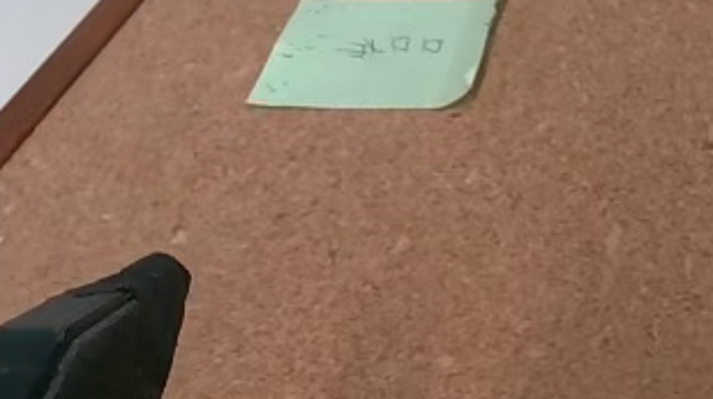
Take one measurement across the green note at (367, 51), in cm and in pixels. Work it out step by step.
Real size ≈ 6.6 cm
Edge pixels: (271, 56), (483, 46)
Apparent size = √((483 - 271)² + (56 - 46)²) = 212 px
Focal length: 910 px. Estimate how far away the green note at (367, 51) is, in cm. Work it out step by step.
Depth = focal length · real size / apparent size = 910 · 6.6 / 212 = 28.3 cm
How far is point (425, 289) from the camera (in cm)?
20.3
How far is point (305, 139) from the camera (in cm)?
25.0
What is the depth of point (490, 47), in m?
0.257
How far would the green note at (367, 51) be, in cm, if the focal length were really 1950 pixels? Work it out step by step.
Depth = focal length · real size / apparent size = 1950 · 6.6 / 212 = 60.7 cm
